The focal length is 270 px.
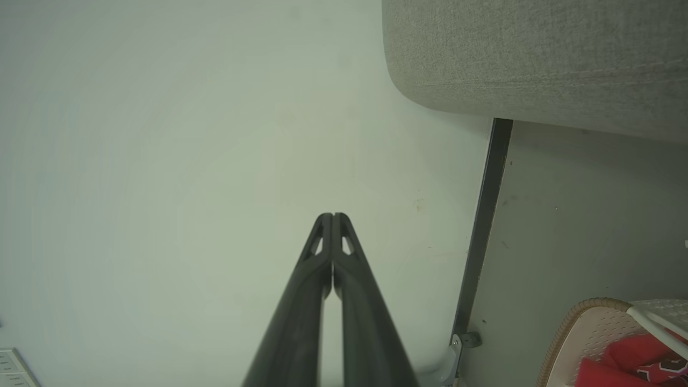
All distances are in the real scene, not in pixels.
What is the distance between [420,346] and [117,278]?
87.4 cm

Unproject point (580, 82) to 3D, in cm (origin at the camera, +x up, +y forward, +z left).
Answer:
(7.5, 14.4, -13.0)

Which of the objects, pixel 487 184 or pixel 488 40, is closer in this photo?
pixel 488 40

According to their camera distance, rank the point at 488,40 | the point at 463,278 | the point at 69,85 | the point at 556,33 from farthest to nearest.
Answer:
the point at 463,278, the point at 69,85, the point at 488,40, the point at 556,33

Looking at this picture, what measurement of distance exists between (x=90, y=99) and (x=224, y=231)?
0.334 m

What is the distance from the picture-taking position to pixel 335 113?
0.541m

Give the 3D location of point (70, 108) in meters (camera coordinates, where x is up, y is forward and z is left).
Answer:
(0.188, 0.439, 0.485)

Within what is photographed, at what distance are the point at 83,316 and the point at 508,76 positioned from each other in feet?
3.055

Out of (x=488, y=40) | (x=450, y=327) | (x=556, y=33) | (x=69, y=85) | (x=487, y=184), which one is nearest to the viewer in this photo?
(x=556, y=33)

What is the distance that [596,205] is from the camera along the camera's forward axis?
45.4cm

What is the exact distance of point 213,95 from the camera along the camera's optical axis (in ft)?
1.592

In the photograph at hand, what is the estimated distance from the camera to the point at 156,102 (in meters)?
0.467

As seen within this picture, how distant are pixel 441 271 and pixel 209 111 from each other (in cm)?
69.4

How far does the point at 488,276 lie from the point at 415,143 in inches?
17.52

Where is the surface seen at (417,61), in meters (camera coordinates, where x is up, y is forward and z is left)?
(0.183, 0.314, -0.083)

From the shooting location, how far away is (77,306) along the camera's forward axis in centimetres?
59.8

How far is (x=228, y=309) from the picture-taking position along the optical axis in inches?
27.18

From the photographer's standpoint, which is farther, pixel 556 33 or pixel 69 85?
pixel 69 85

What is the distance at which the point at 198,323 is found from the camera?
0.689 metres

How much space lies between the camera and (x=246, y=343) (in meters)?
0.748

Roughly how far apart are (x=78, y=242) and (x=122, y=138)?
10.17 inches

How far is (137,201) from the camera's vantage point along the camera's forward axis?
0.532 meters

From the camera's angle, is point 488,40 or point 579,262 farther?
point 579,262
